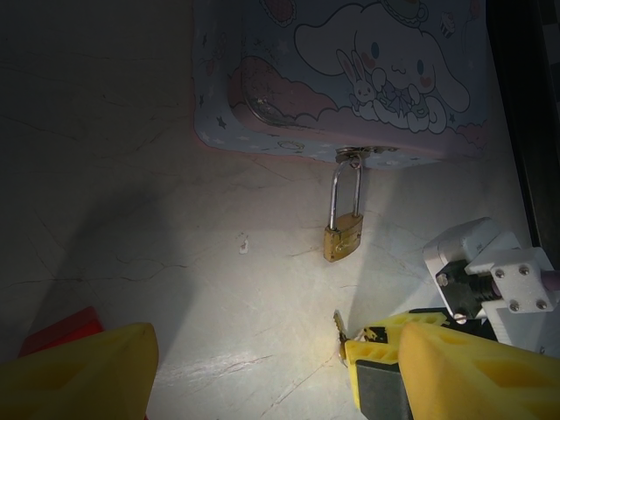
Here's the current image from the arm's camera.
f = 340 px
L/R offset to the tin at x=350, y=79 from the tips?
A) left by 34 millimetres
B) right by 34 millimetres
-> B)
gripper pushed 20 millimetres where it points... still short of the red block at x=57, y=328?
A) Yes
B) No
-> A)
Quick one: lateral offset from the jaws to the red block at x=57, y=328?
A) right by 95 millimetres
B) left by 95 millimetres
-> B)
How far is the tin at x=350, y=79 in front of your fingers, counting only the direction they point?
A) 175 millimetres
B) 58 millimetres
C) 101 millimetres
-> C)
